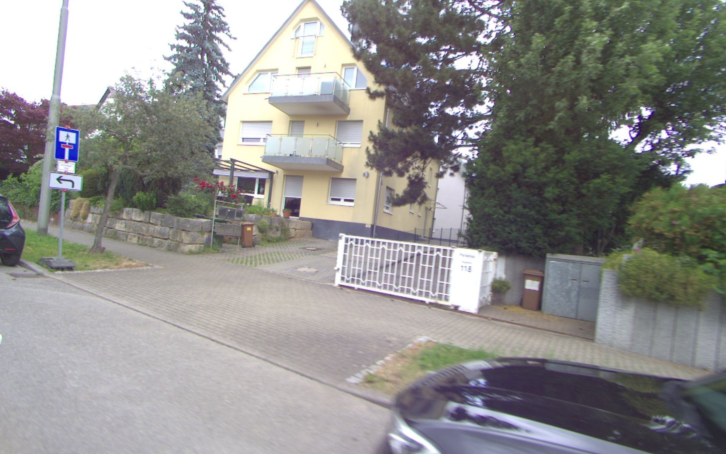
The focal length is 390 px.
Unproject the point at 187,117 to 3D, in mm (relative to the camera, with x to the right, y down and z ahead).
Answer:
(-4951, -2968, 10944)

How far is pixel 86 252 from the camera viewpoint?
33.4 ft

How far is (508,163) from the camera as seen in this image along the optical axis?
8496mm

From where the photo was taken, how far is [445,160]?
39.6ft

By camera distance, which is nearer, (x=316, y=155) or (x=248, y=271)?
(x=248, y=271)

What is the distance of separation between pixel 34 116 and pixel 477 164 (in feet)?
82.6

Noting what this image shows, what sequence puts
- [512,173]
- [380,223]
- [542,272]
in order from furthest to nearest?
[380,223] > [542,272] > [512,173]

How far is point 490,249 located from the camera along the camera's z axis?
937cm

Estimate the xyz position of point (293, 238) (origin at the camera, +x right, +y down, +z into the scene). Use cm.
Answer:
(-322, 53, 1787)

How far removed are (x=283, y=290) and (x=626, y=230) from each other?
7.77 m

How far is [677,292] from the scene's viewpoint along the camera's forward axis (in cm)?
586

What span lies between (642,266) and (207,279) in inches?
336

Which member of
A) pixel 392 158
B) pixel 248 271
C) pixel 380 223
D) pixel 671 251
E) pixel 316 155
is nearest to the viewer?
pixel 671 251

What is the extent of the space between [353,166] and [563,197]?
38.6ft

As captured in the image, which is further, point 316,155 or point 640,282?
point 316,155

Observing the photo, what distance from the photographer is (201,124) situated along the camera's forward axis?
11.3 m

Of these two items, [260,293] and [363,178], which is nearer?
[260,293]

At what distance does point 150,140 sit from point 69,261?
4.91 metres

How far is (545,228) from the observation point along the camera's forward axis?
8.56 m

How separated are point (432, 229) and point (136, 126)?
2226 cm

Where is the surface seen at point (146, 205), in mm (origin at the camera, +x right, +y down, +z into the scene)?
(-7816, -732, 13958)

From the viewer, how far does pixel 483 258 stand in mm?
8032

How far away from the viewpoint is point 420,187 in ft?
43.8
